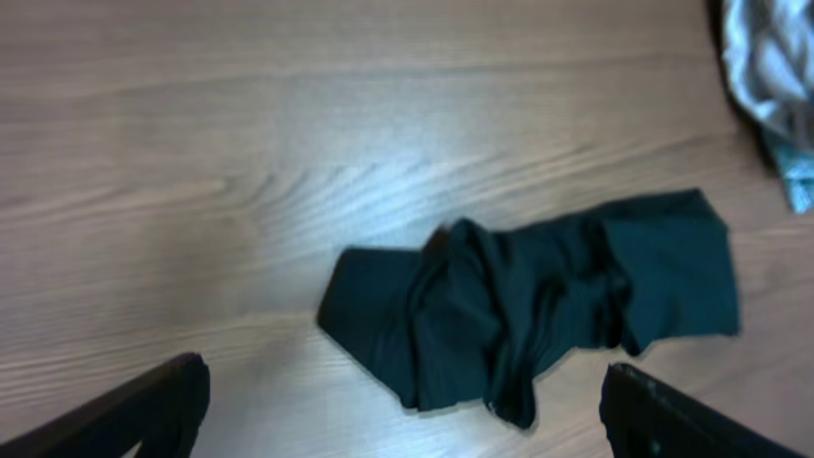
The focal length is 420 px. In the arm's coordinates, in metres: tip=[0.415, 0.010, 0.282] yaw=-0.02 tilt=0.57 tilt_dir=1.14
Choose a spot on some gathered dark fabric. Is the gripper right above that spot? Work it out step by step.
Gathered dark fabric: pixel (459, 316)
Spot straight below the gripper: (329, 285)
Error right in the picture ≈ 0.104 m
Error up in the picture ≈ -0.023 m
Picture right, in the arm's axes = (cos(yaw), sin(yaw)) = (cos(-0.02), sin(-0.02)) = (1.000, -0.020)
Picture up, in the arm's axes = (-sin(yaw), cos(yaw)) = (0.020, 1.000)
Move = error right × picture right + error up × picture up = 0.104 × (1.000, -0.020) + (-0.023) × (0.020, 1.000) = (0.104, -0.025) m
Goal = tip + move = (0.415, 0.010) + (0.104, -0.025) = (0.519, -0.015) m
Length of the move = √(0.104² + (-0.025)²) = 0.107 m
Lined up (within 0.02 m)? 0.107 ≥ 0.02, so no
